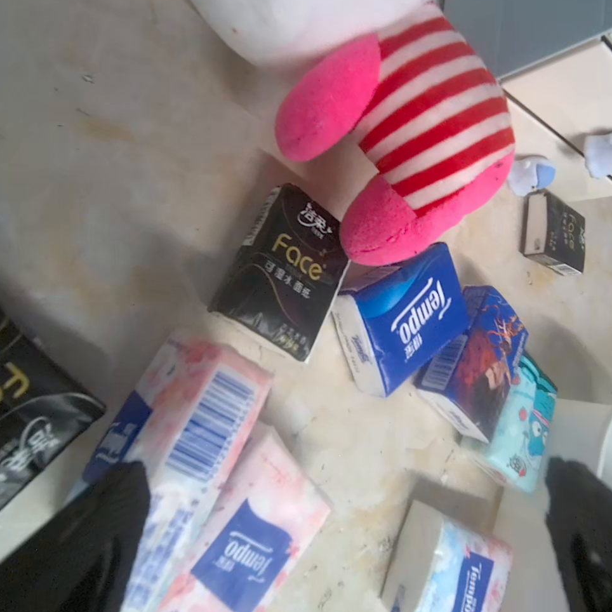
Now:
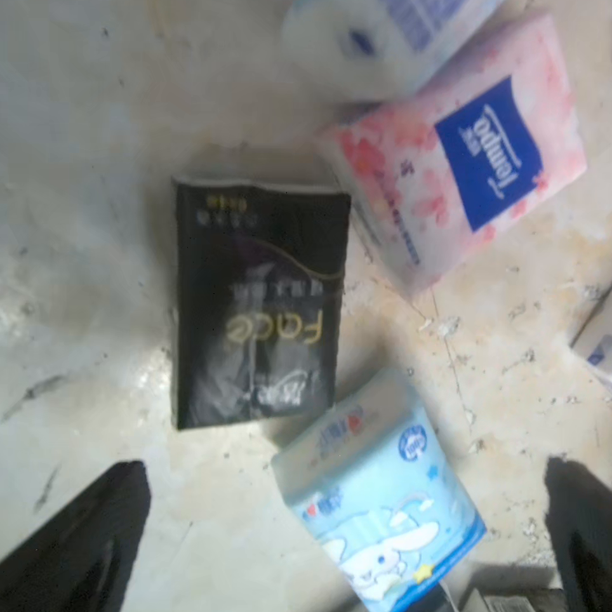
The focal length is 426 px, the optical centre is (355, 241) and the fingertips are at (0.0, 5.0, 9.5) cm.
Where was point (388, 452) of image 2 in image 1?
out of view
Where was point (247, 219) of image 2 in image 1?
out of view
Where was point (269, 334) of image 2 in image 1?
out of view
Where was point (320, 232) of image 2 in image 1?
out of view
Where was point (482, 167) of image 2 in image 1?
[239, 574]
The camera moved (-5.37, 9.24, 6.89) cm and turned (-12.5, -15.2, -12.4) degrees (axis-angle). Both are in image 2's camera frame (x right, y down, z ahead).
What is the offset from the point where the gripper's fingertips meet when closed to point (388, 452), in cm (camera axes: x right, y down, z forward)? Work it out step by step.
In image 1: out of view, so can't triangulate
Depth by eye ≈ 13.3 cm
Right of the camera ≈ 1.0 cm
Down from the camera ≈ 6.2 cm
Offset = (right, down, depth) − fingertips = (1.0, 6.2, 13.3) − (0.0, 5.0, 9.5) = (1.0, 1.2, 3.8) cm
Would closing now pinch that exact spot? no
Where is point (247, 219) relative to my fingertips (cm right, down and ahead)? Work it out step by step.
In image 1: out of view, so can't triangulate
Depth by eye ≈ 10.9 cm
Right of the camera = (x − centre x) × depth ÷ focal length = (247 − 355) × 10.9 ÷ 426 = -2.8 cm
Down from the camera = (y − centre y) × depth ÷ focal length = (219 − 241) × 10.9 ÷ 426 = -0.6 cm
Offset = (right, down, depth) − fingertips = (-2.8, -0.6, 10.9) − (0.0, 5.0, 9.5) = (-2.8, -5.6, 1.4) cm
Would closing now pinch that exact spot? no
